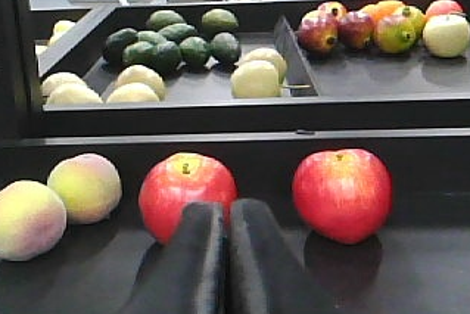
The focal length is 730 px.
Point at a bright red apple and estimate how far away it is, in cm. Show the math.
Pixel: (187, 190)
Edge pixels: (142, 213), (225, 167)
Size in the image = √((225 − 142)² + (213 − 167)²) = 95 px
Actual size ≈ 9.5 cm
Depth = focal length × actual size / size in the image = 730 × 9.5 / 95 = 73.0 cm
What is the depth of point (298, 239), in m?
0.741
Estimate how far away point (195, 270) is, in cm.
9.2
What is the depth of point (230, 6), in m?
1.625
